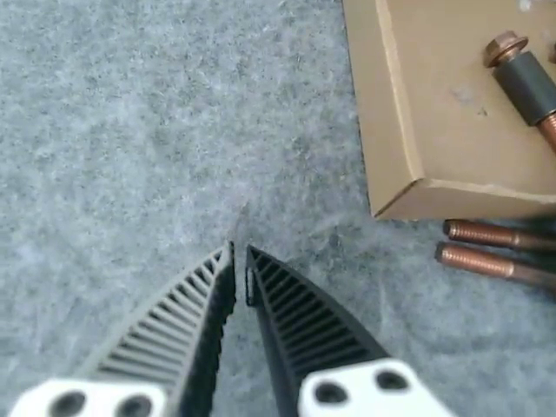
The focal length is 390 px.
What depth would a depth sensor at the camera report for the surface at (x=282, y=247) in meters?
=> Approximately 0.170 m.
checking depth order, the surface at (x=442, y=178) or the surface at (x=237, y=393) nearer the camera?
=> The surface at (x=237, y=393).
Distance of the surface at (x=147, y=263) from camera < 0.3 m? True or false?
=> True.
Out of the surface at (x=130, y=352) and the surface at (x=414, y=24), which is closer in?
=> The surface at (x=130, y=352).
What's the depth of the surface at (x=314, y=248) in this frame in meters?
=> Approximately 0.172 m.
